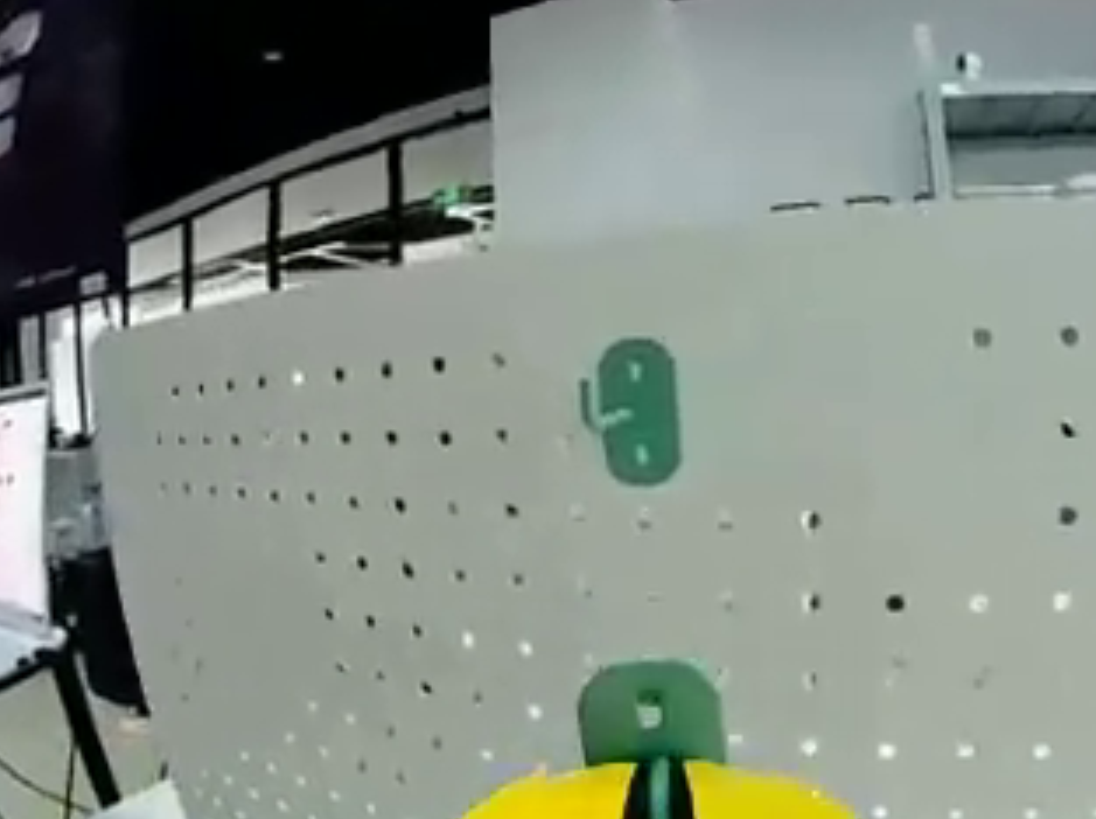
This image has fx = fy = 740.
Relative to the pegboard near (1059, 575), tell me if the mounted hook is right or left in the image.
left
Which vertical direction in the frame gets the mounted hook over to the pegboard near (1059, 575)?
down
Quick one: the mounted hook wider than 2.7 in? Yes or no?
no
